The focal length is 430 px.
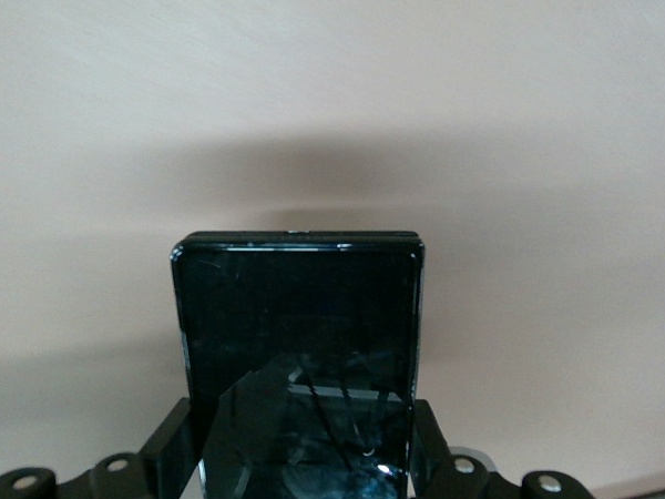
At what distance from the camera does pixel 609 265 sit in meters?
0.242

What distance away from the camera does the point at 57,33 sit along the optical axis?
172 mm

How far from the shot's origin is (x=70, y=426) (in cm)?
23.0

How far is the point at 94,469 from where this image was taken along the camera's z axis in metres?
0.107

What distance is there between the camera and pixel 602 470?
11.62 inches

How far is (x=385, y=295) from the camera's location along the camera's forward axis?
121 mm

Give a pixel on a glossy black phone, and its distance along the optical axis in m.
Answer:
[298, 360], 0.129 m

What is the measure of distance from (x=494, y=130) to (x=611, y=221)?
88 millimetres

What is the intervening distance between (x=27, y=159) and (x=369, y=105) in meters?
0.153

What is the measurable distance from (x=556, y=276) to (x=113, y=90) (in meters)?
0.241

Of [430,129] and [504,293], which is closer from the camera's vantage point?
[430,129]

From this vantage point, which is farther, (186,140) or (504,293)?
(504,293)

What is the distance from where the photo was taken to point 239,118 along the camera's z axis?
0.191 m

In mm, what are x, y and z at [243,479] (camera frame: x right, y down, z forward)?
(-30, 77, 143)

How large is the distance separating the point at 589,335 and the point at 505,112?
14.6 centimetres

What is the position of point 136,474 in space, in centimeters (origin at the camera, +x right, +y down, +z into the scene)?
(-5.0, 5.8, 10.9)

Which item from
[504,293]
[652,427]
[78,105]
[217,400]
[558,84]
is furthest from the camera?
[652,427]

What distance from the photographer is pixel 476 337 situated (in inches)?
9.68
